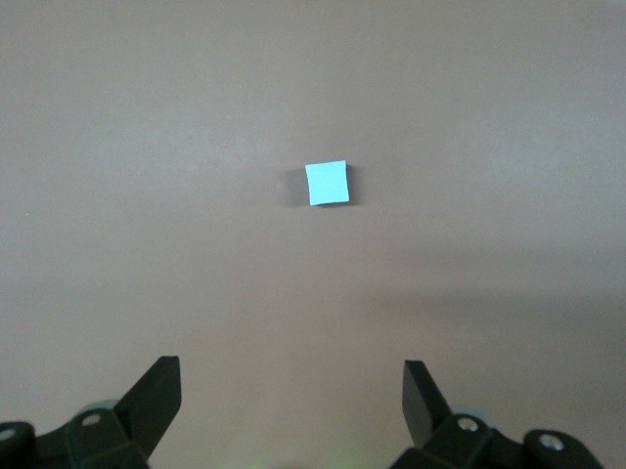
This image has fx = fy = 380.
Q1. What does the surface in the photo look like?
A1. It is a plain, smooth, greyish-beige surface with a slight sheen.

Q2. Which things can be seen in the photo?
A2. A light blue square object and two black gripper fingers with metal screws are in view.

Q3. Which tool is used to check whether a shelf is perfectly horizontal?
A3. A spirit level

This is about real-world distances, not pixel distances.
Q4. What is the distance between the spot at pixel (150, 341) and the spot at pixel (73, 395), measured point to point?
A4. 7.0 inches

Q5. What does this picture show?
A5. A small light blue square object lies on a plain greyish surface, with the two black fingers of a gripper reaching in from the bottom edge.

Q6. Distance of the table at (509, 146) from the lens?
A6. 24.0 inches

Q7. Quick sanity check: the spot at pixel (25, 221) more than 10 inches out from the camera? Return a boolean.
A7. true

